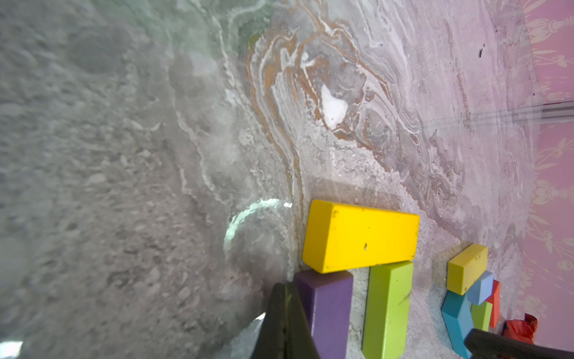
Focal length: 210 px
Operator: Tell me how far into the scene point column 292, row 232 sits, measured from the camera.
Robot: 10.1 cm
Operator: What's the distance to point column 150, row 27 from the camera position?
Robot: 6.2 cm
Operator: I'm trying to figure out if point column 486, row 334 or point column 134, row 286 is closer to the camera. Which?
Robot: point column 134, row 286
